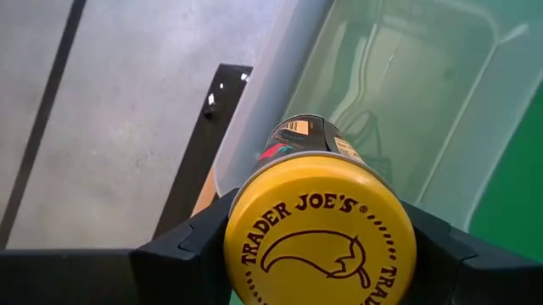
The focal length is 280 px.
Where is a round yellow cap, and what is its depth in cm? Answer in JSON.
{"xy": [320, 240], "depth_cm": 6.5}
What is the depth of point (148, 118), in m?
1.178
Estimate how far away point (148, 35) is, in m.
1.176
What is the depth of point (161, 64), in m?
1.163
